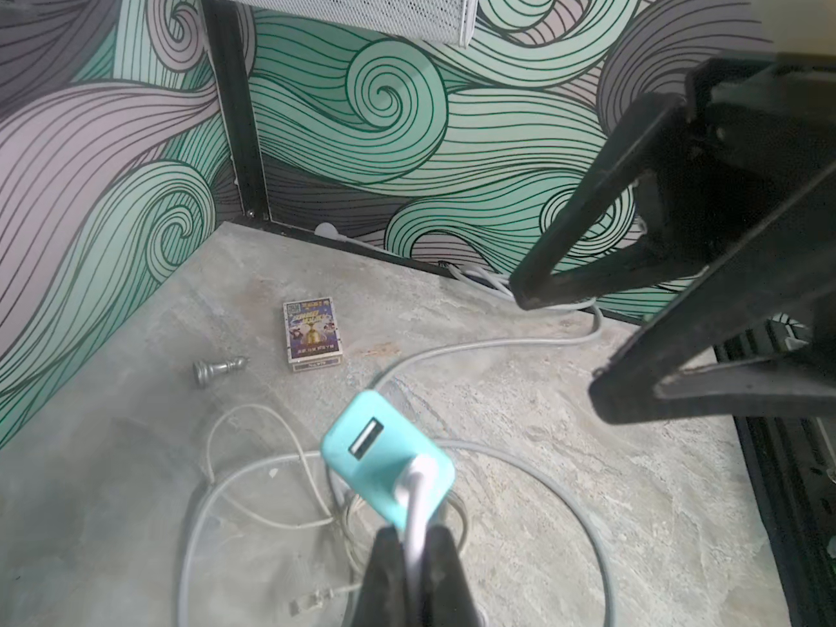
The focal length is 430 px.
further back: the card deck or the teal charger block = card deck
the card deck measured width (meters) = 0.057
